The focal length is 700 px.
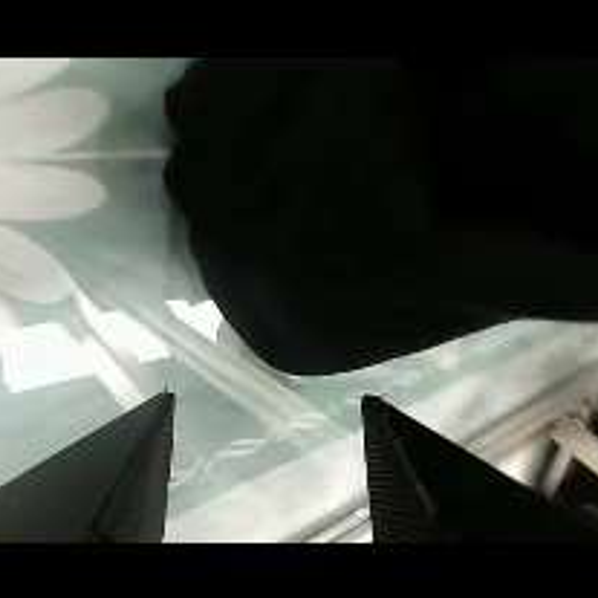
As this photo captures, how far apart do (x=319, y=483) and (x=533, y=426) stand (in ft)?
0.808

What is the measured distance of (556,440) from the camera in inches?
21.54

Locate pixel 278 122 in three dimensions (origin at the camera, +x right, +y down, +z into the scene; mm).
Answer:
(-6, -52, 205)

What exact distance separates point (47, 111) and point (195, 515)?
0.161m

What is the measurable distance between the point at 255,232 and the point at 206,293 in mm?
24

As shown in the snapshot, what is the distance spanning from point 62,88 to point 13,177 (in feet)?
0.077

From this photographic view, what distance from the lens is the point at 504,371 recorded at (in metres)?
0.418

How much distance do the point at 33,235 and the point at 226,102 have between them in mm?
63

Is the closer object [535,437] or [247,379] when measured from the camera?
[247,379]

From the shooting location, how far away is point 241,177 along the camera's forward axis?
8.06 inches

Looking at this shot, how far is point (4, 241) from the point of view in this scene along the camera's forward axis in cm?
16.0

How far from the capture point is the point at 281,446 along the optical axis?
28.0 cm

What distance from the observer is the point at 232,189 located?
204mm

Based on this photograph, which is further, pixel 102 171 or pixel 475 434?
pixel 475 434

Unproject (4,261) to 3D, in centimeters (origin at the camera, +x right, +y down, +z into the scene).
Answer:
(-7.0, -0.9, 16.2)

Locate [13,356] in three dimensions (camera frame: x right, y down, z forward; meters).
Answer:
(-0.073, 0.015, 0.174)

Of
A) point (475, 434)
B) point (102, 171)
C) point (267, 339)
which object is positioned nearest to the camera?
point (102, 171)

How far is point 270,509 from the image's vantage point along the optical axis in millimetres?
294

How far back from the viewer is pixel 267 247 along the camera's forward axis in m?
0.218

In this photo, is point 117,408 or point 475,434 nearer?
point 117,408

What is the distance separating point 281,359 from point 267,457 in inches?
1.97

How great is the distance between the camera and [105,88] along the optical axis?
16.6 cm

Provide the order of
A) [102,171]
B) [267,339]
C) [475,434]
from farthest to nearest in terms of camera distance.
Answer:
[475,434] → [267,339] → [102,171]
